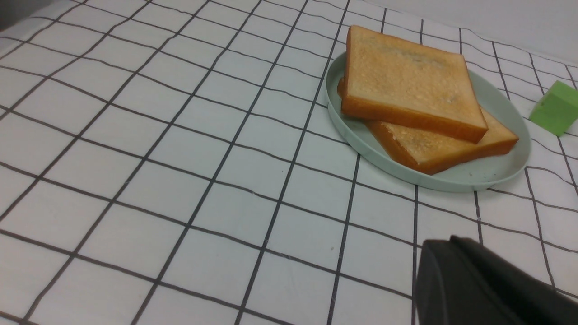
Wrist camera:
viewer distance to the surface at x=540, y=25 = 19.7 inches.
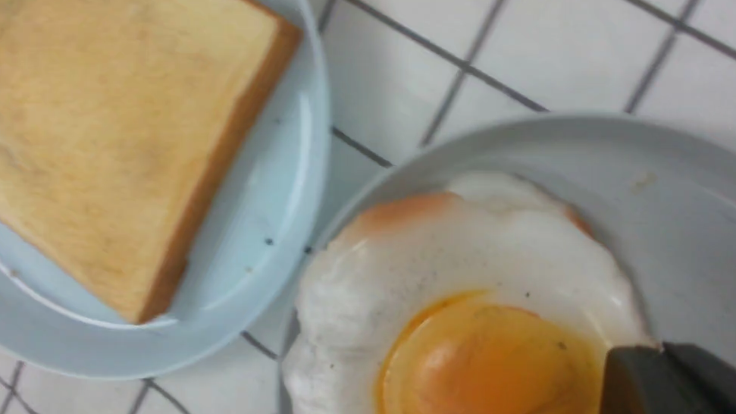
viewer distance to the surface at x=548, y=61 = 8.2 inches.
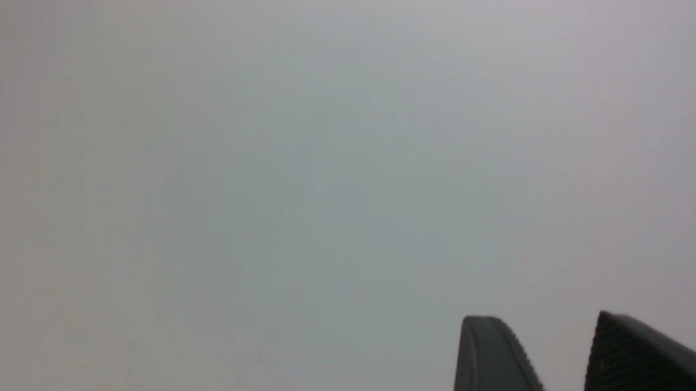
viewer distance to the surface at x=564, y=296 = 21.5 inches.
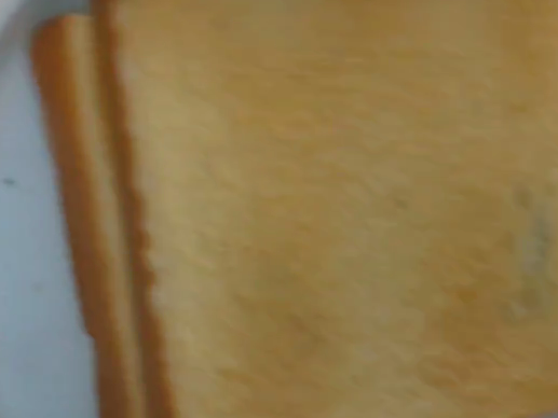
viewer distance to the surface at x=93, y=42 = 7.8 inches.
